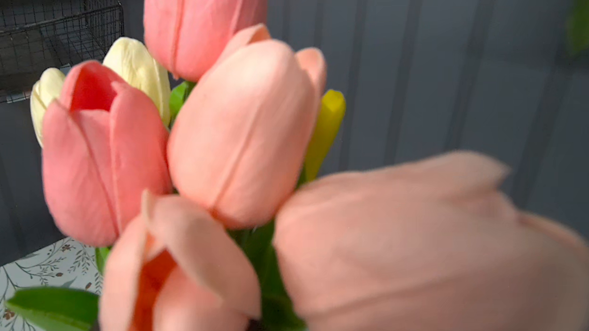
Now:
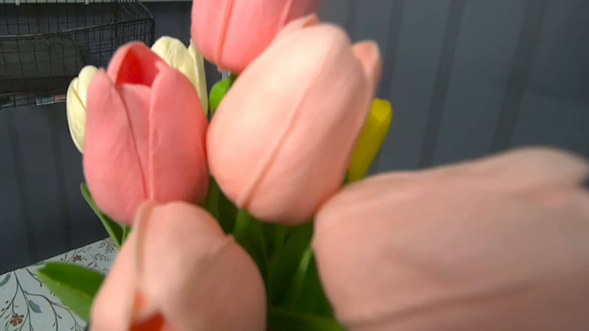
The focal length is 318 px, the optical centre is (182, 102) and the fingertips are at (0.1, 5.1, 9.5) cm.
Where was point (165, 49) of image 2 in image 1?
[123, 51]
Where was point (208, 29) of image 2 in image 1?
[160, 39]
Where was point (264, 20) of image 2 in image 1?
[214, 30]
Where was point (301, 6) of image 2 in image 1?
[250, 12]
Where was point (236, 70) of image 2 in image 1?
[191, 79]
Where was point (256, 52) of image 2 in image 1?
[209, 61]
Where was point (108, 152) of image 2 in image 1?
[70, 183]
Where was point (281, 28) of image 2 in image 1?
[231, 38]
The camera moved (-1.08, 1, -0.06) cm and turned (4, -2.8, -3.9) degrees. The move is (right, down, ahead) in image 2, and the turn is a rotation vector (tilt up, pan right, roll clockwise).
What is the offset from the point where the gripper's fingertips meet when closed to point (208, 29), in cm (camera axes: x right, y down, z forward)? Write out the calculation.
In image 1: (160, 39)
Lens distortion: small
With the camera's turn undone = (160, 39) rotated by (-4, 2.8, 3.9) degrees = (179, 61)
Parallax in y = 61 - 29 = 32 px
Pixels from centre = 61 - 102 = -41 px
Depth = (focal length * move down - pixels from centre * move ahead) / parallax = (318 * 1 - (-41) * (-0.06)) / 32 = (318 - 2.46) / 32 = 315.54 / 32 = 9.9 cm
Right of the camera ~ 0.8 cm
Down from the camera ~ -2.1 cm
From the fingertips = (right, down, depth) - fingertips = (0.8, -2.1, 9.9) - (0.1, 5.1, 9.5) = (0.7, -7.2, 0.4) cm
Between the fingers? no
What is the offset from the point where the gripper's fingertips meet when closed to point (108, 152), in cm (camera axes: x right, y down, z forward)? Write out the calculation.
In image 1: (70, 183)
Lens distortion: small
With the camera's turn undone = (70, 183) rotated by (-4, 2.8, 3.9) degrees = (79, 198)
Parallax in y = 198 - 152 = 46 px
Pixels from centre = 198 - 102 = 96 px
Depth = (focal length * move down - pixels from centre * move ahead) / parallax = (318 * 1 - 96 * (-0.06)) / 46 = (318 - (-5.76)) / 46 = 323.76 / 46 = 7.0 cm
Right of the camera = (x - centre x) * depth / focal length = (108 - 182) * 7.0 / 318 = -1.6 cm
Down from the camera = (y - centre y) * depth / focal length = (152 - 102) * 7.0 / 318 = 1.1 cm
From the fingertips = (right, down, depth) - fingertips = (-1.6, 1.1, 7.0) - (0.1, 5.1, 9.5) = (-1.7, -4.0, -2.5) cm
Between the fingers? no
